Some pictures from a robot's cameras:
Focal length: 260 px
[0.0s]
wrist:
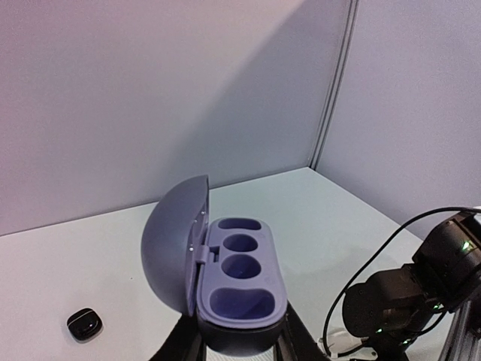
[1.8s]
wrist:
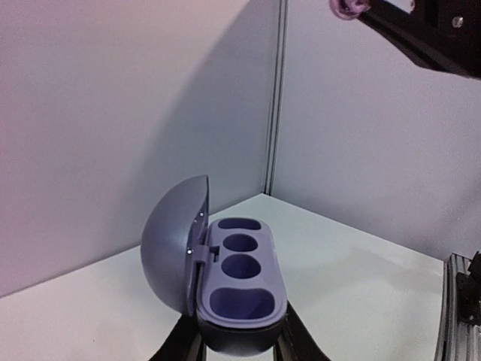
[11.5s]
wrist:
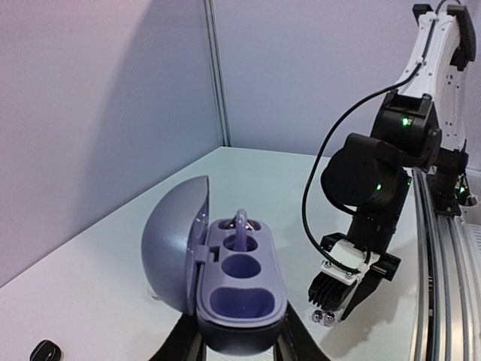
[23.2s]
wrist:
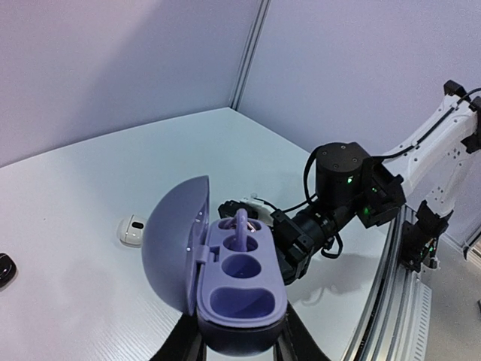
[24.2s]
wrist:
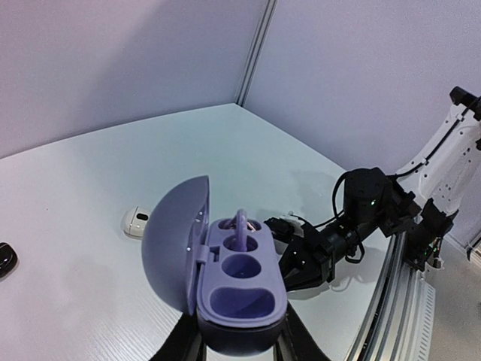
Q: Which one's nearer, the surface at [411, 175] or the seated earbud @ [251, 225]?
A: The seated earbud @ [251, 225]
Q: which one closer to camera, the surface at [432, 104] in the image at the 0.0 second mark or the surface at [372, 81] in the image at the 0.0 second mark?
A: The surface at [432, 104] in the image at the 0.0 second mark
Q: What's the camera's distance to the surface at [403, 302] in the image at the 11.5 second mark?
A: 28.8 centimetres
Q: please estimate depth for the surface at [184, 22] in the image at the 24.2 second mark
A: 58.4 centimetres
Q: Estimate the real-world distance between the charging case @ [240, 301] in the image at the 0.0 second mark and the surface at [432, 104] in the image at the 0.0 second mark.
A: 84.2 centimetres
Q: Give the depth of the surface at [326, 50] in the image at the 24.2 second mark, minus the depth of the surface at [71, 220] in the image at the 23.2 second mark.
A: 37.1 centimetres
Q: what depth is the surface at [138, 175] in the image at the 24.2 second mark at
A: 48.7 centimetres
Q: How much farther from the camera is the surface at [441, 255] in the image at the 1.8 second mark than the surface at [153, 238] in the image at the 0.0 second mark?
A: 54.0 centimetres
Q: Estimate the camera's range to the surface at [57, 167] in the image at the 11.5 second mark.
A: 48.2 centimetres
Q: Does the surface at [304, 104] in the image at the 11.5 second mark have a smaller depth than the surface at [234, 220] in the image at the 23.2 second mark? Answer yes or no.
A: No
